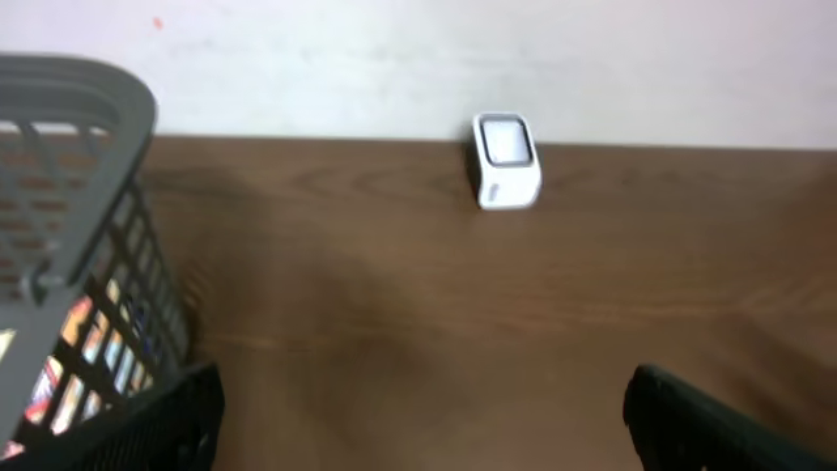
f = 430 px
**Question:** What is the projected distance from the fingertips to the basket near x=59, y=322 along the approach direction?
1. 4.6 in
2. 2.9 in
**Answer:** 2.

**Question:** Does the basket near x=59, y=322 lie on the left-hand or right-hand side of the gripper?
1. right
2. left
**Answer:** 2.

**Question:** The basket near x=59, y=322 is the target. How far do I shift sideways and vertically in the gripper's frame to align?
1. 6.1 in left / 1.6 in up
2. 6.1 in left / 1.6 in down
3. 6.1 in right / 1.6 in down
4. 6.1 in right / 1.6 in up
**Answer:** 2.

